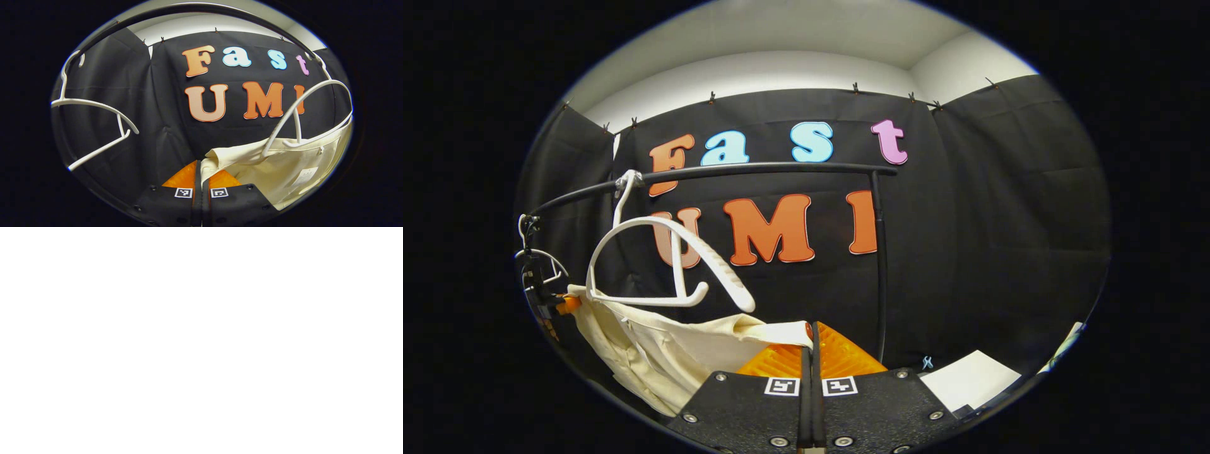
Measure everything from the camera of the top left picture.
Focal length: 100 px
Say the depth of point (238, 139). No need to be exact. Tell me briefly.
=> Maybe 818 mm.
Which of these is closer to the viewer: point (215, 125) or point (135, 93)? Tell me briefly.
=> Going with point (135, 93).
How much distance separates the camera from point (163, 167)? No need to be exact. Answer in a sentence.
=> Its depth is about 741 mm.
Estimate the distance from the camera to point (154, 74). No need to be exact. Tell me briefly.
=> Approximately 810 mm.
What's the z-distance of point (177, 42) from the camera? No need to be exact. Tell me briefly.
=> Looks like 768 mm.
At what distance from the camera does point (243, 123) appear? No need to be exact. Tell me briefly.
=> Close to 786 mm.
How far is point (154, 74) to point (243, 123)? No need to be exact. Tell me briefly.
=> ~950 mm
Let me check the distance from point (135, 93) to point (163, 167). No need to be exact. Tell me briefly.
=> Somewhere around 730 mm.
